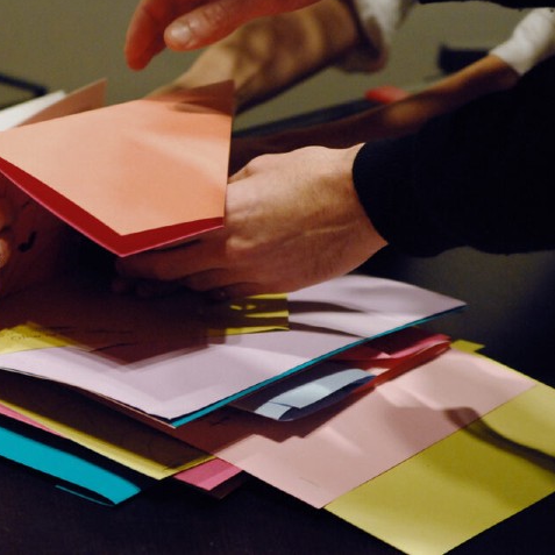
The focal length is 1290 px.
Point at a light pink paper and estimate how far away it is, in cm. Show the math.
Pixel: (357, 429)
Edge pixels: (176, 436), (532, 381)
Apparent size = √((532 − 176)² + (436 − 381)²) = 360 px
Physical size ≈ 21.8 cm
Distance = focal length × physical size ÷ apparent size = 1290 × 21.8 ÷ 360 = 78.1 cm
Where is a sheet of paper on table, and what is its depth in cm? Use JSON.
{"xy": [192, 354], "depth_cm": 80.9}
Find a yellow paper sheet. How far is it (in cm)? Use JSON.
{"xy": [83, 421], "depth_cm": 77.6}
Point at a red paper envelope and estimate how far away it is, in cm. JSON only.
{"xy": [109, 173], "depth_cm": 79.9}
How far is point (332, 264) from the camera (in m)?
0.869
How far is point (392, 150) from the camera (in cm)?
82.2
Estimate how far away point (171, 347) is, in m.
0.817
